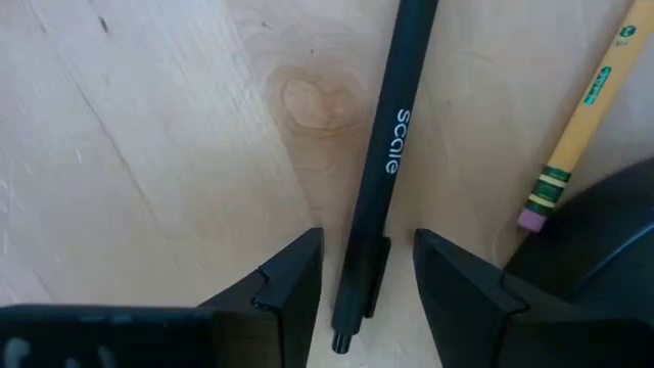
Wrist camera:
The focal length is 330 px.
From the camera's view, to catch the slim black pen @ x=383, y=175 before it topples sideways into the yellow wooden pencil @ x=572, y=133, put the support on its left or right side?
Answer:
right
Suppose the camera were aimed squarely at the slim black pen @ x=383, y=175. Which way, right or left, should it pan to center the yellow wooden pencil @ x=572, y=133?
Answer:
right
